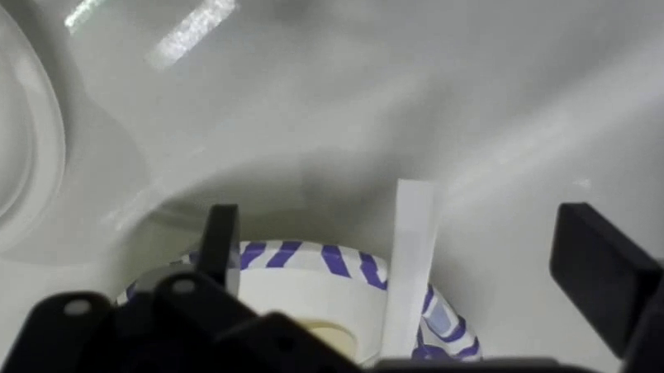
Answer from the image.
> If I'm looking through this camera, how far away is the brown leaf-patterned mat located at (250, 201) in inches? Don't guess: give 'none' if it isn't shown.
none
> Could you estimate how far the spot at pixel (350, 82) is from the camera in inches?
8.1 in
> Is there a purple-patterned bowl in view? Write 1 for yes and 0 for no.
1
